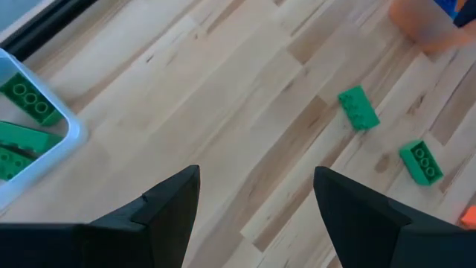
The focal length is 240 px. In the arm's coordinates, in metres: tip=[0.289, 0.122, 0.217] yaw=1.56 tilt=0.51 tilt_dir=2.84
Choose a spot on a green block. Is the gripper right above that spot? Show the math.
Green block: pixel (362, 116)
Going straight down, the gripper lands at: (221, 172)
Error right in the image ≈ 0.201 m
Error up in the image ≈ 0.079 m
Image right, in the arm's axes = (cos(yaw), sin(yaw)) = (cos(1.56), sin(1.56)) = (0.011, 1.000)
Image up, in the arm's axes = (-sin(yaw), cos(yaw)) = (-1.000, 0.011)
Move = error right × image right + error up × image up = 0.201 × (0.011, 1.000) + 0.079 × (-1.000, 0.011) = (-0.077, 0.202) m
New position = tip + move = (0.289, 0.122) + (-0.077, 0.202) = (0.212, 0.324) m
Length of the move = √((-0.077)² + 0.202²) = 0.216 m
Lined up (within 0.02 m)? 0.216 ≥ 0.02, so no
